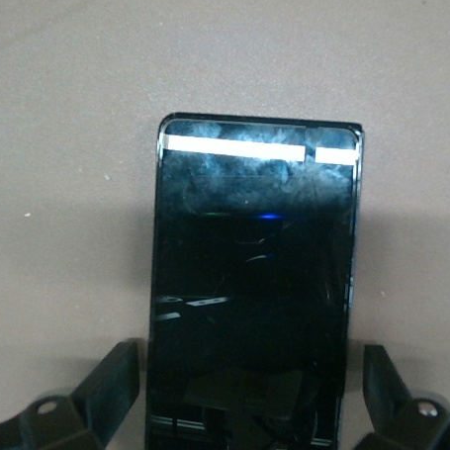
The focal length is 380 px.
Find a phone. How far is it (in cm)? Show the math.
Pixel: (255, 292)
Edges: (151, 280), (351, 289)
Size in the image = sqrt((351 - 151)^2 + (289 - 280)^2) = 200 px
Physical size ≈ 7.1 cm
Distance = focal length * physical size / size in the image = 380 * 7.1 / 200 = 13.5 cm
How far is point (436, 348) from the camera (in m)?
0.14
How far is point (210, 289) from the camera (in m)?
0.14
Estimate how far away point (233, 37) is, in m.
0.14
